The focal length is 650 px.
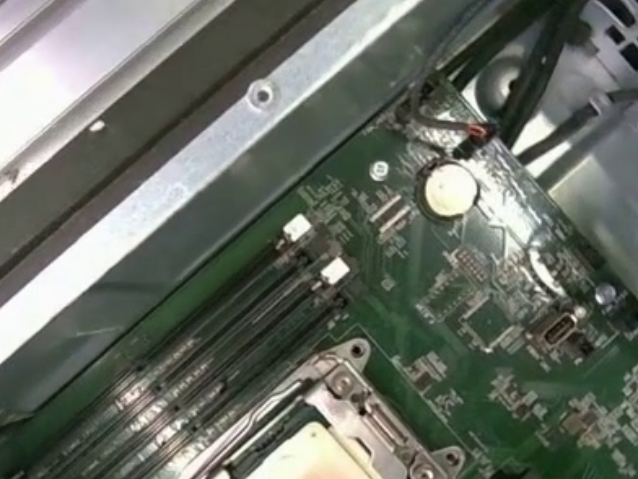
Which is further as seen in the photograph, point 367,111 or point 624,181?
point 624,181

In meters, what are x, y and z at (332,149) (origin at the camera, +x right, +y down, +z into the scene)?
(0.005, -0.033, 0.244)

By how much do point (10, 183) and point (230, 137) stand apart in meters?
0.209

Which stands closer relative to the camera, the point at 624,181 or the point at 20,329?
the point at 20,329

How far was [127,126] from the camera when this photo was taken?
9.8 centimetres

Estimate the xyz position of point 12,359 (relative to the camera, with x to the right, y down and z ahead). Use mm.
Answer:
(-48, 19, 99)

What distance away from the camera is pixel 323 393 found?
0.780ft

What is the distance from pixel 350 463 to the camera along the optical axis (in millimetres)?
235

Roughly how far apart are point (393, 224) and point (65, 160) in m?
0.168

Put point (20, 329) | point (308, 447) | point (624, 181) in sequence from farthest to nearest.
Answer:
point (624, 181), point (308, 447), point (20, 329)

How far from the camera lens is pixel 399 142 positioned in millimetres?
254

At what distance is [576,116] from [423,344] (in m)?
0.116

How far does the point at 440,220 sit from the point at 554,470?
107 mm

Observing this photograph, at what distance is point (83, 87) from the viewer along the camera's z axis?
0.901 feet

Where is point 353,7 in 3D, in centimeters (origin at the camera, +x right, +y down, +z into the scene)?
(0.5, -3.6, 10.3)

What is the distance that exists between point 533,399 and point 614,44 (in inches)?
5.74

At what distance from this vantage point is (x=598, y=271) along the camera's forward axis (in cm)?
25.4

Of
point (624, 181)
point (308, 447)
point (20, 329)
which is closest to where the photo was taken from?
point (20, 329)

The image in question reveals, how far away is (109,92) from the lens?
27.5 cm

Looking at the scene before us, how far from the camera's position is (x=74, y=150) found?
0.098 meters

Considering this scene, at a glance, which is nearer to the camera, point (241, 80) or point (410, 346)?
point (241, 80)

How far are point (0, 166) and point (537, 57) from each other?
22.6 centimetres

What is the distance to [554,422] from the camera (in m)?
0.248
